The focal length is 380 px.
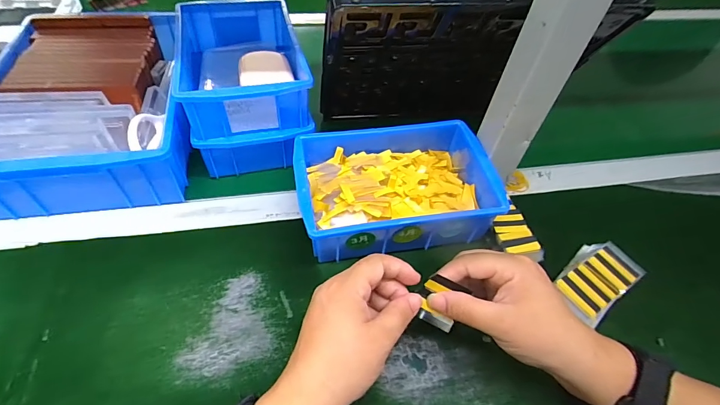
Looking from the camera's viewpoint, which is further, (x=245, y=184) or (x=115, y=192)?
(x=245, y=184)

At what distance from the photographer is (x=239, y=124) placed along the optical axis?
398mm

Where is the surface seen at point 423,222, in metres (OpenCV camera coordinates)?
(0.059, 0.019, 0.353)

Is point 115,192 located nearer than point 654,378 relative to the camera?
No

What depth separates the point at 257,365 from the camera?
313mm

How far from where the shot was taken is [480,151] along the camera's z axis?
1.295 feet

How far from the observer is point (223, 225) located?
0.408 meters

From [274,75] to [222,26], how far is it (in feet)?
0.414

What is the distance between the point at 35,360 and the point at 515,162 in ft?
1.541

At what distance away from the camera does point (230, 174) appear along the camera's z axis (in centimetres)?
43.9

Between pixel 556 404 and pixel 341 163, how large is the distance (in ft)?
0.960

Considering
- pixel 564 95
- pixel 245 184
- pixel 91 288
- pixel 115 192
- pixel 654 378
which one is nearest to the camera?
pixel 654 378

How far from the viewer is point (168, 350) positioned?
0.317 metres

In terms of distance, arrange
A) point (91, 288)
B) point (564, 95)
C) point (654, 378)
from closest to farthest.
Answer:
point (654, 378)
point (91, 288)
point (564, 95)

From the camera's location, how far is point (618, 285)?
35.4 centimetres

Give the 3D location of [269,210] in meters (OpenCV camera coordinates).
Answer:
(-0.100, 0.009, 0.414)

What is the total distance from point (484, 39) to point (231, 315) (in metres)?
0.358

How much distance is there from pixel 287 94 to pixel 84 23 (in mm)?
332

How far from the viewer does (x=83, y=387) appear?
0.971ft

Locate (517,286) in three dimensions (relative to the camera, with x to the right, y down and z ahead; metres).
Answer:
(0.109, 0.058, 0.261)

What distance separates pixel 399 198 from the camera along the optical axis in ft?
1.280

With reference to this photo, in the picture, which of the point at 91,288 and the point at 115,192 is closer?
the point at 91,288

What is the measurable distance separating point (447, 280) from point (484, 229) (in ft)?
0.416
